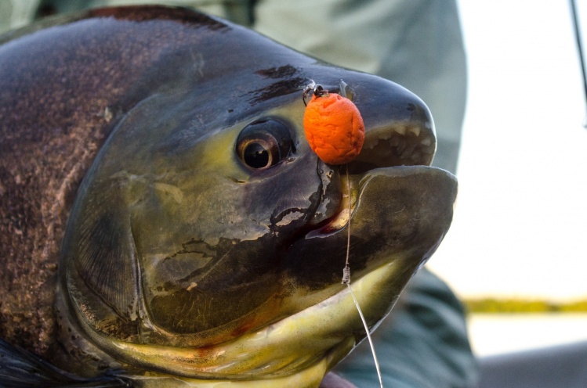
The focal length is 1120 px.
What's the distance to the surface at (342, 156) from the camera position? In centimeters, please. In camera coordinates, the surface at (342, 156) has a depth of 35.8 cm.
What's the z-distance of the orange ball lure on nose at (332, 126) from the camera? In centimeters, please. The orange ball lure on nose at (332, 126) has a depth from the camera of 35.4 cm.
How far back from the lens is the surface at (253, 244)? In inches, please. The surface at (253, 244) sits 14.7 in from the camera.
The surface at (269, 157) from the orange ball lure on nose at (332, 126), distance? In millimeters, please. The estimated distance from the orange ball lure on nose at (332, 126) to the surface at (269, 157) is 30 mm.
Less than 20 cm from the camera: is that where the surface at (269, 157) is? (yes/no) No
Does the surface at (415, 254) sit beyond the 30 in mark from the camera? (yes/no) No
